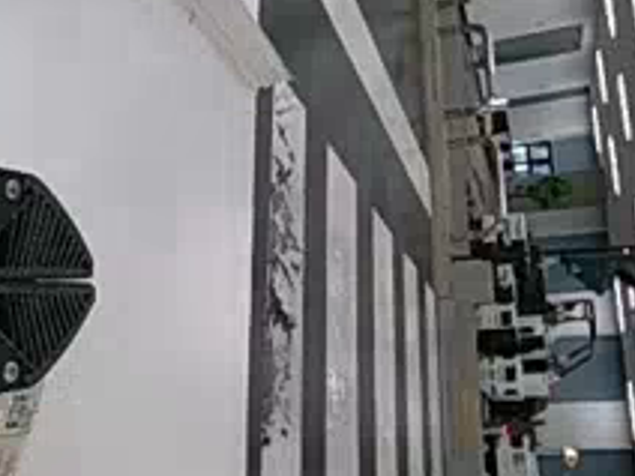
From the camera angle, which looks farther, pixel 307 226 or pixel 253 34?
pixel 307 226

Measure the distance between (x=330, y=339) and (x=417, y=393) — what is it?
2258mm

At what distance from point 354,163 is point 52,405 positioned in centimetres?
376.3

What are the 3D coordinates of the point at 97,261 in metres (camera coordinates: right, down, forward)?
(-0.147, 0.016, 0.430)

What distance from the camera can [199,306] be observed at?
0.55 meters

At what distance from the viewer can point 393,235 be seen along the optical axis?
495.8cm

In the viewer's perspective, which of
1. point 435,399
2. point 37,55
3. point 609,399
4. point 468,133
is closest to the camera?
point 37,55

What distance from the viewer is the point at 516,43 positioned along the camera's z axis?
13.36 m

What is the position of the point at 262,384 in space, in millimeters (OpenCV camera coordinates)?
(-210, 556, 2424)

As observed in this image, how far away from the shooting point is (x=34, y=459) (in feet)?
1.16

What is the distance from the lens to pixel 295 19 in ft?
10.83

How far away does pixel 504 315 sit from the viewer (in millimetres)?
9154

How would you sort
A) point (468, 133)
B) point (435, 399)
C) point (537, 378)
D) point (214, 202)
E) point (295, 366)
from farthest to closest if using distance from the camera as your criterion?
point (537, 378)
point (468, 133)
point (435, 399)
point (295, 366)
point (214, 202)

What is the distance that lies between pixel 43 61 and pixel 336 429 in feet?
9.94

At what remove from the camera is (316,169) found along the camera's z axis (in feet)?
11.02

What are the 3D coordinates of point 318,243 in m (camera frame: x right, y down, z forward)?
(0.005, 0.034, 3.263)

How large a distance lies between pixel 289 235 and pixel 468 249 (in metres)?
4.62

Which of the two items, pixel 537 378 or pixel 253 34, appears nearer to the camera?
pixel 253 34

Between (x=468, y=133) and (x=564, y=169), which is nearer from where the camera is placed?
(x=468, y=133)

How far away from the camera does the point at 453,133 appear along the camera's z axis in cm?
741.6

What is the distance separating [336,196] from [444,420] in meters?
3.55

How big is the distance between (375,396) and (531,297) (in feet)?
21.35

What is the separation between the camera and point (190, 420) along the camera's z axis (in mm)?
509
